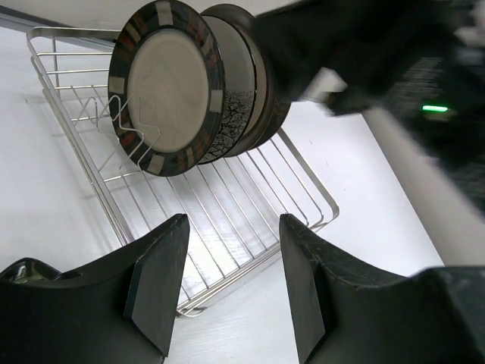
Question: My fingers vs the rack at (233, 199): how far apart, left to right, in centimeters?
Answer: Left: 1.3 cm

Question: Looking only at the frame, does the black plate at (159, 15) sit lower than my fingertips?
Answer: No

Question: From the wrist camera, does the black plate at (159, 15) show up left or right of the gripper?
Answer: Left

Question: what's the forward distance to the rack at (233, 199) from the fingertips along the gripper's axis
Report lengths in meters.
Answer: 0.224 m

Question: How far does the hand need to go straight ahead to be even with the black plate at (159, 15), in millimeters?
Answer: 313 mm

